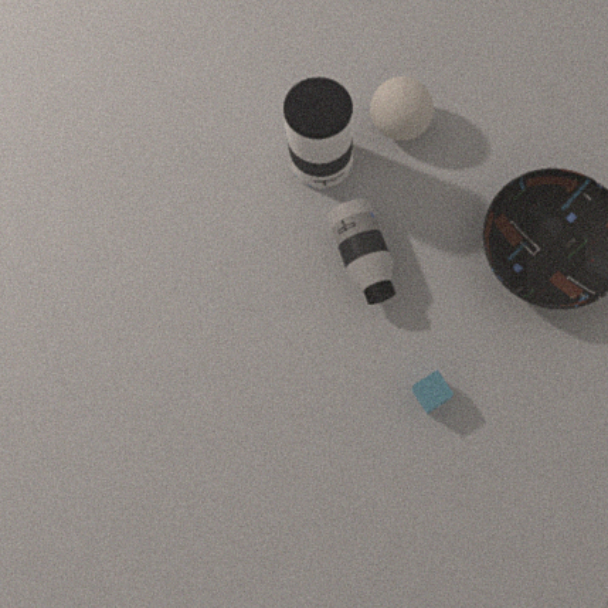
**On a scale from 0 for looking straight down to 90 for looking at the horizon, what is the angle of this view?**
16°

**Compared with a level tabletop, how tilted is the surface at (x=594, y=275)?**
28°

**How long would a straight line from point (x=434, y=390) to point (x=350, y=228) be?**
18cm

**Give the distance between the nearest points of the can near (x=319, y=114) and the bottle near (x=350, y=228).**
4cm

